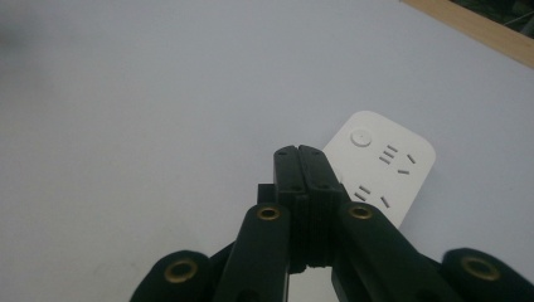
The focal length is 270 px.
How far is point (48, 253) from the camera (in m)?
0.18
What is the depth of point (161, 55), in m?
0.30
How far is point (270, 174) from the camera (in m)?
0.22
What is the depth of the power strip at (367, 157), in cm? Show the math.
Real size ≈ 6.6 cm
Edge pixels: (334, 137), (419, 188)
Size in the image = √((419 - 334)² + (188 - 137)²) = 99 px
Depth = focal length · real size / size in the image = 270 · 6.6 / 99 = 18.0 cm
